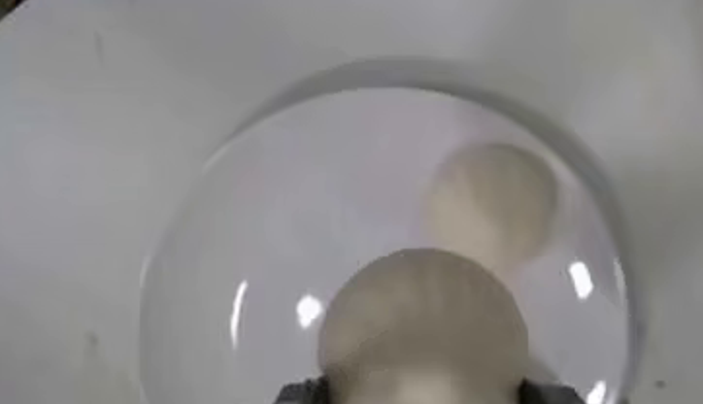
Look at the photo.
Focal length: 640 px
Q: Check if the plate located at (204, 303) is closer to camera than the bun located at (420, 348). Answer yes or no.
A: No
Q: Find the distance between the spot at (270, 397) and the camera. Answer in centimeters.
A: About 42.9 centimeters.
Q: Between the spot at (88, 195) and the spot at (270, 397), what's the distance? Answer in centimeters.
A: Approximately 17.7 centimeters.
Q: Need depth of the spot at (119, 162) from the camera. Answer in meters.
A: I'd say 0.413 meters.
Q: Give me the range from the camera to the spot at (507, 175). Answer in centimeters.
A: The spot at (507, 175) sits about 37.3 centimeters away.
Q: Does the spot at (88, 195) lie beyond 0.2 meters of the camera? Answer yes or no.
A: Yes
